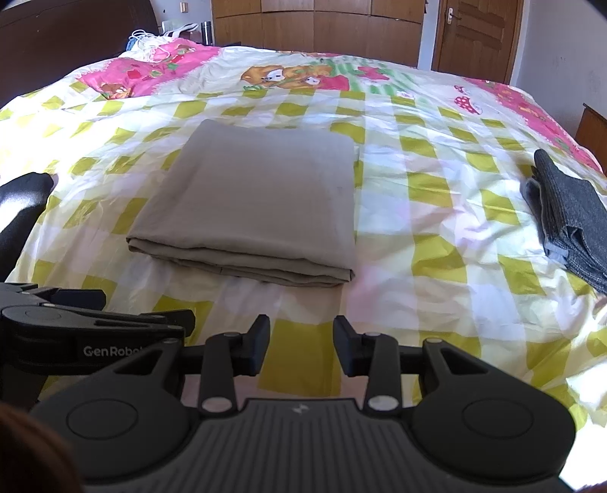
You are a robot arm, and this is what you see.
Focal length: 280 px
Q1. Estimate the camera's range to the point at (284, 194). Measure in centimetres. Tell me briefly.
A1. In camera coordinates, the point at (284, 194) has a depth of 25.6 cm.

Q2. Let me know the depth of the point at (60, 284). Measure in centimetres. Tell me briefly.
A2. Relative to the camera, the point at (60, 284) sits at a depth of 22.6 cm.

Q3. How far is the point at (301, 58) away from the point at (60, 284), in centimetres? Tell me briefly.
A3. The straight-line distance between the point at (301, 58) and the point at (60, 284) is 103.3 cm.

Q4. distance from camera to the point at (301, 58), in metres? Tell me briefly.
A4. The point at (301, 58) appears at a camera distance of 0.870 m.

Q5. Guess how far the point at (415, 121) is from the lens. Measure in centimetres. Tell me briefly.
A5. Along the camera's viewing axis, the point at (415, 121) is 45.0 cm out.

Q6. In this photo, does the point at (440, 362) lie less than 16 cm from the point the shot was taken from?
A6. yes

